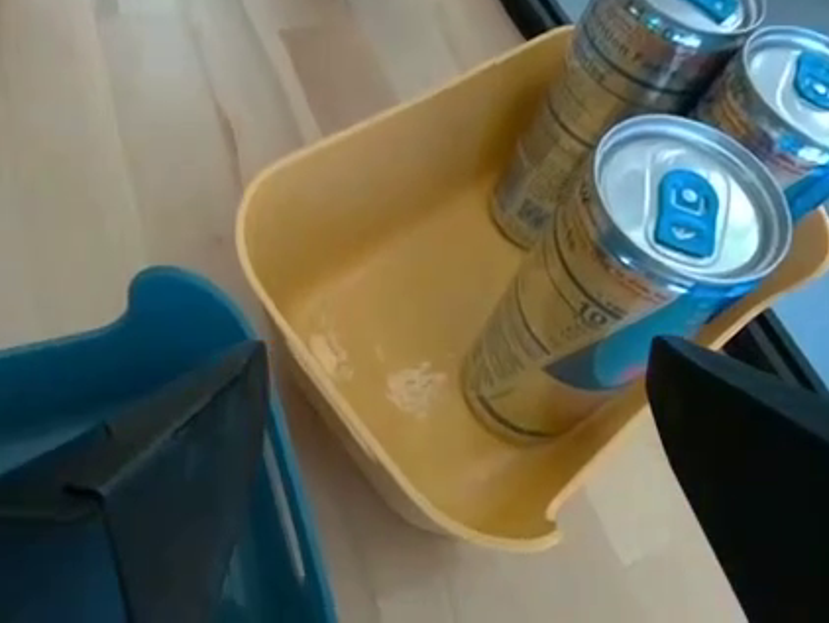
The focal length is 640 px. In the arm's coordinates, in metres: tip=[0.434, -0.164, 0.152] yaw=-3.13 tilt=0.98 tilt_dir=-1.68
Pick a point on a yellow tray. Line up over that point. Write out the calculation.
Yellow tray: pixel (360, 309)
Where the gripper would land: (389, 497)
Error right in the picture: about -0.004 m
Error up in the picture: about 0.096 m
Picture right, in the arm's axes = (cos(yaw), sin(yaw)) = (cos(-3.13), sin(-3.13)) = (-1.000, -0.012)
Picture up, in the arm's axes = (-sin(yaw), cos(yaw)) = (0.012, -1.000)
Move = error right * picture right + error up * picture up = -0.004 * (-1.000, -0.012) + 0.096 * (0.012, -1.000) = (0.005, -0.096) m
Target = tip + move = (0.434, -0.164) + (0.005, -0.096) = (0.439, -0.260) m
Distance to move = sqrt(0.005^2 + (-0.096)^2) = 0.096 m
Lined up already (within 0.02 m)? 0.096 >= 0.02, so no
